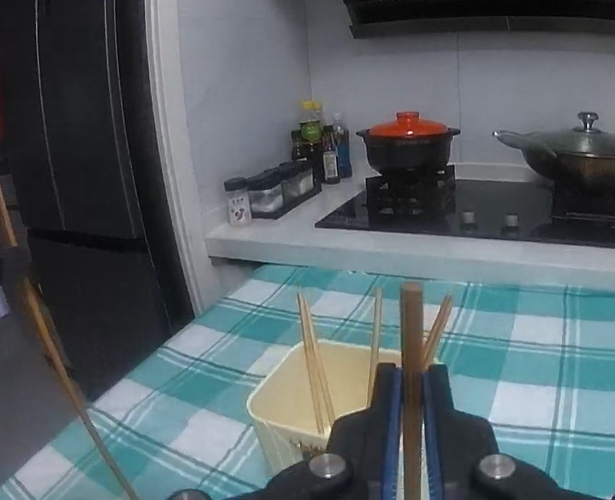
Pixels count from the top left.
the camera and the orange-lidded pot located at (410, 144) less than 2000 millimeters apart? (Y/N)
Y
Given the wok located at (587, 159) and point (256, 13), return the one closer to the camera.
The wok located at (587, 159)
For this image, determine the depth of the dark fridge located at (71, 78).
~1050 millimeters
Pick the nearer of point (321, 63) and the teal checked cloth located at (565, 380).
The teal checked cloth located at (565, 380)
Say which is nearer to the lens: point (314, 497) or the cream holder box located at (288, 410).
Point (314, 497)
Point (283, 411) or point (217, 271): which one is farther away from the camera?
Point (217, 271)
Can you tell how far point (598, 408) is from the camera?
~431 millimeters
